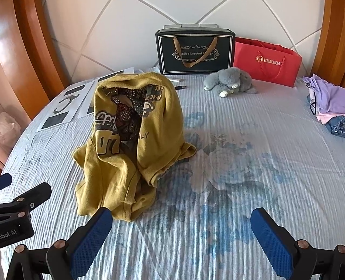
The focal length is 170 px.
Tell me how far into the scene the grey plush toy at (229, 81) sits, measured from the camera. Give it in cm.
46.6 cm.
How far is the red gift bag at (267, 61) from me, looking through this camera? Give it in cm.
49.6 cm.
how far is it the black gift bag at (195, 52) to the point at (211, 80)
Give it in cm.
15.0 cm.
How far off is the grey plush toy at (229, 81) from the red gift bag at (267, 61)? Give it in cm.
21.6 cm.
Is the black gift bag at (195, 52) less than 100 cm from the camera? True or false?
True.
